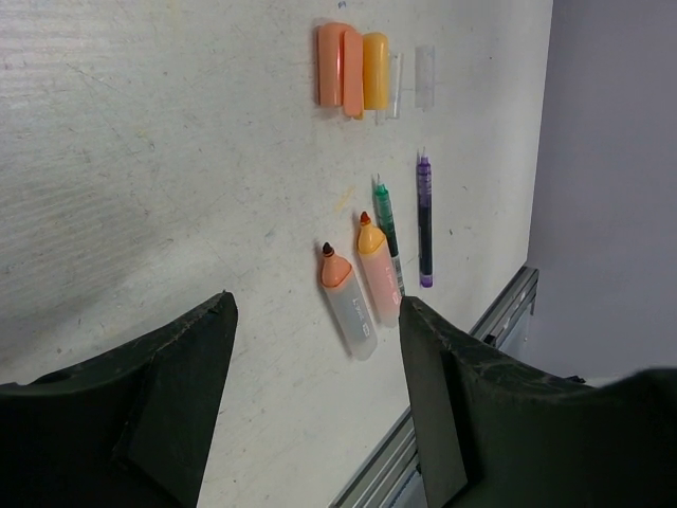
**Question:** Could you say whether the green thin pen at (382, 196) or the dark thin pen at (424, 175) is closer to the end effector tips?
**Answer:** the green thin pen

